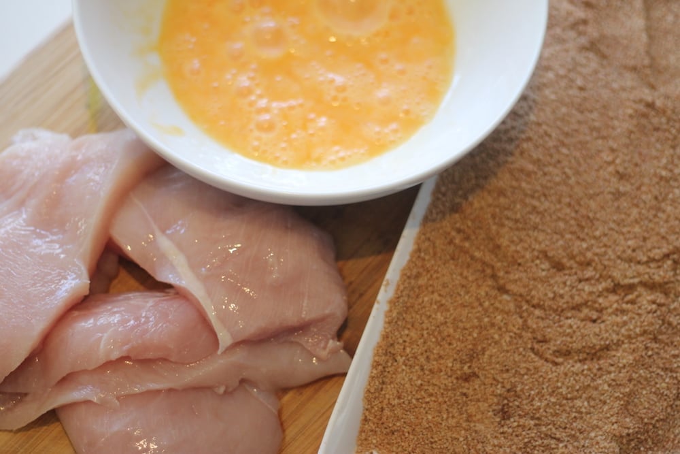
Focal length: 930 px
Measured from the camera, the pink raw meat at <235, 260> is 35.3 cm away.
